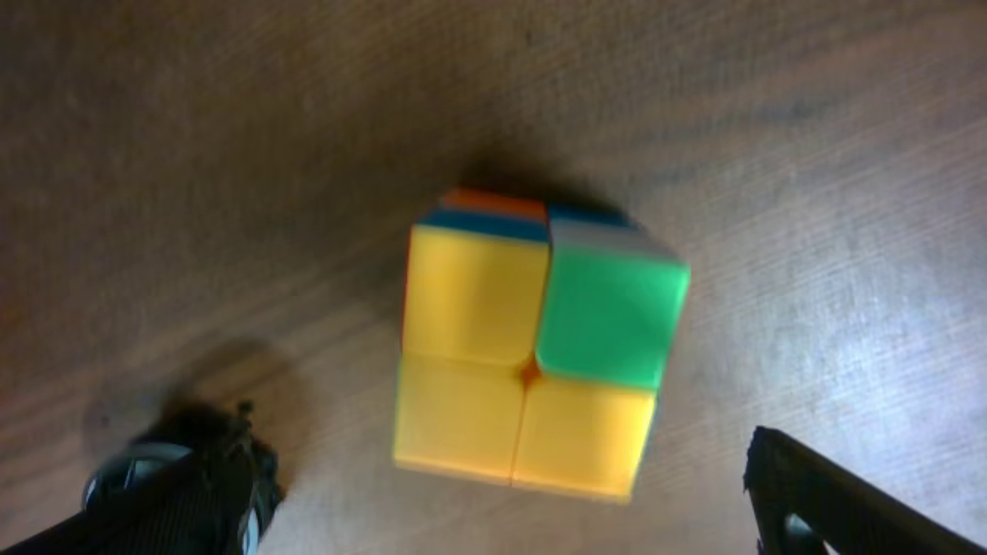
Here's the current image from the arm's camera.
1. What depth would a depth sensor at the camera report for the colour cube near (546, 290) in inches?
3.5
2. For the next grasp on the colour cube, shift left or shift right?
right
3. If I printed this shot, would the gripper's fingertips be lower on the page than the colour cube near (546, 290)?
yes
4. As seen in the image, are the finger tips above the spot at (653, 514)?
yes
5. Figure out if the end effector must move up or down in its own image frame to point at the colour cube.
up
